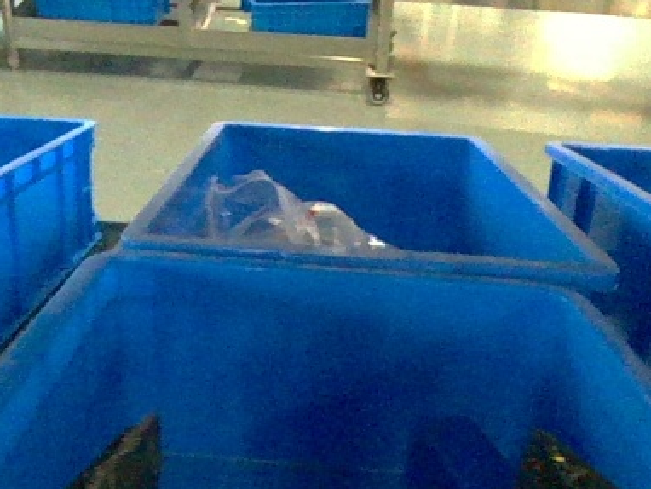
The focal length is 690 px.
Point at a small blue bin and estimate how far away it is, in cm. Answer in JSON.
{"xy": [452, 208], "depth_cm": 91.1}
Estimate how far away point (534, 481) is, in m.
0.092
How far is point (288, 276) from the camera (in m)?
0.466
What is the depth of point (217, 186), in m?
0.750
